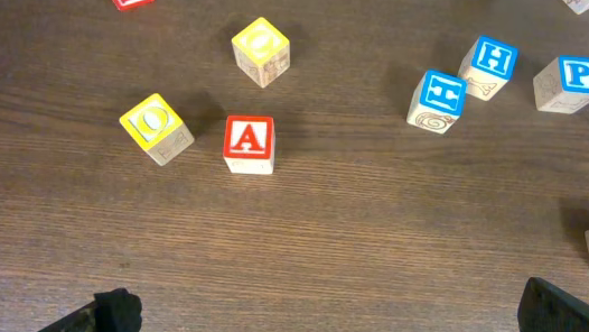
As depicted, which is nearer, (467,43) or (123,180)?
(123,180)

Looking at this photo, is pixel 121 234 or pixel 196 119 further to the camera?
pixel 196 119

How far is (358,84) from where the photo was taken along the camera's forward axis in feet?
0.943

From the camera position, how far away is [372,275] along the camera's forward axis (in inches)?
9.41

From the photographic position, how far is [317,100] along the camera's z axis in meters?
0.283

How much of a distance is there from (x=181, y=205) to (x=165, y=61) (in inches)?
4.69

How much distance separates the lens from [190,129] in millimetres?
275

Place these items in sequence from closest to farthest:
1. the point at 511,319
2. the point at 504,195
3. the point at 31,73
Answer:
the point at 511,319
the point at 504,195
the point at 31,73

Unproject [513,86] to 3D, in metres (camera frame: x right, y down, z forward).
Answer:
(0.179, -0.065, 0.286)

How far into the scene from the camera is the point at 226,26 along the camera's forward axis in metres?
0.307

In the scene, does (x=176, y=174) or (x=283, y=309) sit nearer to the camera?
(x=283, y=309)

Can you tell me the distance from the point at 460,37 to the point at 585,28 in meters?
0.116

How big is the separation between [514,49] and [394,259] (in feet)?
0.585

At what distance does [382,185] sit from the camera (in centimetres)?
26.0

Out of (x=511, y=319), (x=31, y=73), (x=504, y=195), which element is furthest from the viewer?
(x=31, y=73)

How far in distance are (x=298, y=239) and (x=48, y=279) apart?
163 mm

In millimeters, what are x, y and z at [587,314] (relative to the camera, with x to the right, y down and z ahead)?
(55, 28, 63)

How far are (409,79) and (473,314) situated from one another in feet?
0.592

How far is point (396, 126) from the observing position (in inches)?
10.83

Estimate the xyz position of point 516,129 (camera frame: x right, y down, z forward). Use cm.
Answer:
(17.4, -2.9, 27.4)

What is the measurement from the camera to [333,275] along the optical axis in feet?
0.785

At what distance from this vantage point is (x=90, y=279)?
24.0 centimetres

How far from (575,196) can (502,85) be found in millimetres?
99
